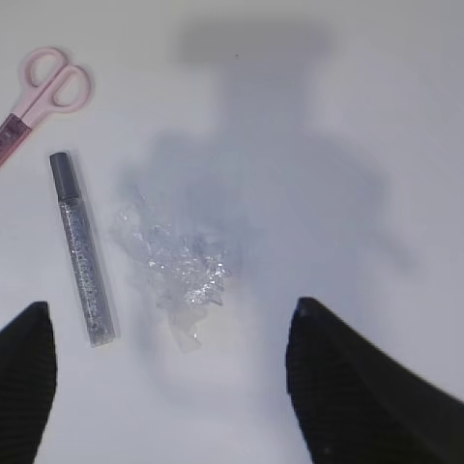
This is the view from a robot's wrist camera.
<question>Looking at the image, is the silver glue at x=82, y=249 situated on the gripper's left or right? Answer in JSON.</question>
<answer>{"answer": "left"}</answer>
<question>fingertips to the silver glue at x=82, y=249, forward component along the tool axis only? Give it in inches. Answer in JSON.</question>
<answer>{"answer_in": 6.9}</answer>
